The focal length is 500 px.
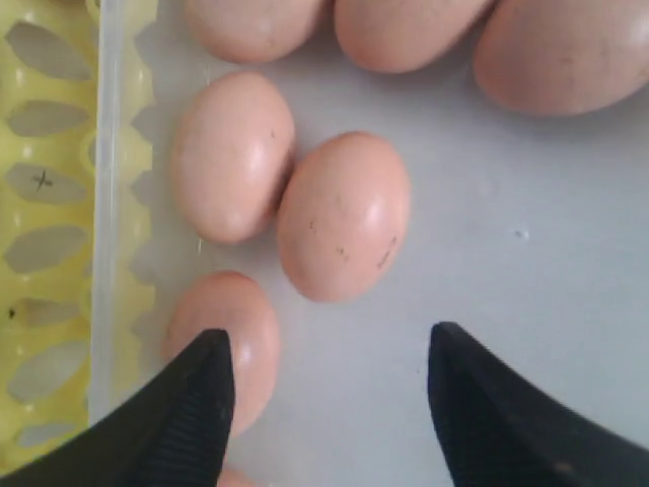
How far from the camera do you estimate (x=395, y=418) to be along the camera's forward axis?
0.20 metres

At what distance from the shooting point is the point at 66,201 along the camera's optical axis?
0.21 m

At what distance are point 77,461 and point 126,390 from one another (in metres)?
0.17

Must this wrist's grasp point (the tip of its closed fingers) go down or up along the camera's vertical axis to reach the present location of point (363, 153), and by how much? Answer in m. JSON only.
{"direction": "up", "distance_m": 0.055}

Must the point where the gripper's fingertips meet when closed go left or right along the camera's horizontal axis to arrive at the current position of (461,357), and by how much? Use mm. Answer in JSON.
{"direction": "right", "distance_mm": 25}

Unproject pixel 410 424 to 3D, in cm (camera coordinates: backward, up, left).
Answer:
(-20.2, -8.0, -3.5)

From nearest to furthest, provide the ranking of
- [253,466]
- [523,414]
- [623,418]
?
[523,414] → [623,418] → [253,466]

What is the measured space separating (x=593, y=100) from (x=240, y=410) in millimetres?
146

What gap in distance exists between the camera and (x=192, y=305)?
6.82 inches

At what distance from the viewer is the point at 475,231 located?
19.1 cm

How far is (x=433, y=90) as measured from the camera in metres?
0.19

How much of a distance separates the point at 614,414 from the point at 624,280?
0.05 meters

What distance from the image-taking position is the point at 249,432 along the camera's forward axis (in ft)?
0.71

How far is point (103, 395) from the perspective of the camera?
0.22 metres

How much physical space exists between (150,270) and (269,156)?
0.09 m

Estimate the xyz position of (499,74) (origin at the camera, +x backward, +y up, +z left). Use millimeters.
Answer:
(-143, 43, -50)

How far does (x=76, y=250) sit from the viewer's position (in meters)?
0.21

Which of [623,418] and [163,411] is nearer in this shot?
[163,411]

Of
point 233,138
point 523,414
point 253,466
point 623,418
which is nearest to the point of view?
point 523,414

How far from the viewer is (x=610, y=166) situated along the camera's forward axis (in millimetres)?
178

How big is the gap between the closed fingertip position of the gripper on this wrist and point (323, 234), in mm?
44

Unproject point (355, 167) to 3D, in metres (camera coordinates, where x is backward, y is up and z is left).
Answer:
(-0.150, 0.017, -0.010)

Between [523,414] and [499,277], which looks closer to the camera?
[523,414]

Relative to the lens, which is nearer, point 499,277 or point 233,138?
point 233,138

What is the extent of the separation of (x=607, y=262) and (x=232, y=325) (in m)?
0.14

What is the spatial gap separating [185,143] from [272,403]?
115 mm

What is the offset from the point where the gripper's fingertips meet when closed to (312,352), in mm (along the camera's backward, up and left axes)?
(-87, -19, 6)
